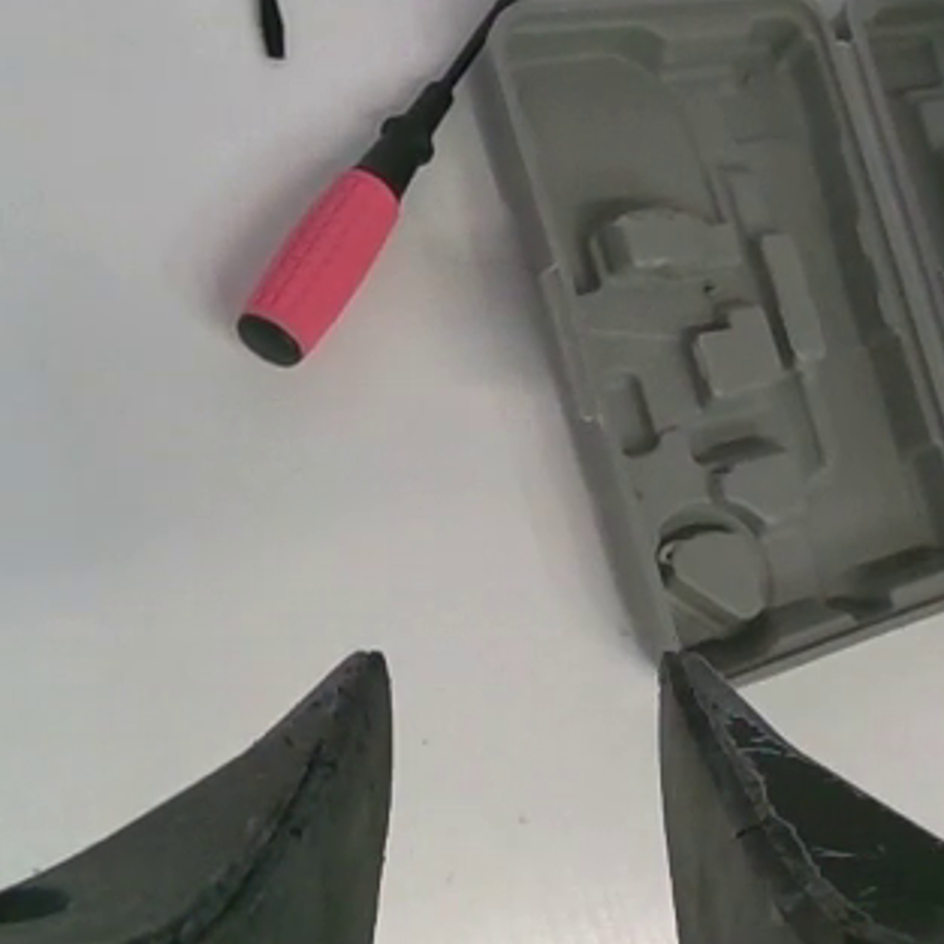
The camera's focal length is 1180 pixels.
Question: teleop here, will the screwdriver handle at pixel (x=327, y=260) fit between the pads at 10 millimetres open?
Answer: no

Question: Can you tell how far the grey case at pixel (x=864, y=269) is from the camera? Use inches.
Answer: about 14.8 inches

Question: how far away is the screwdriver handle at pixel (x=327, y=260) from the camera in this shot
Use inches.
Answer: about 11.9 inches

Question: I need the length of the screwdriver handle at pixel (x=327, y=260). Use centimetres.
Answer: about 5.7 centimetres

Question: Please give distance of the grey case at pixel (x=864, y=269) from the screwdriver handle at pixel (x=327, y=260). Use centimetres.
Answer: about 17.6 centimetres

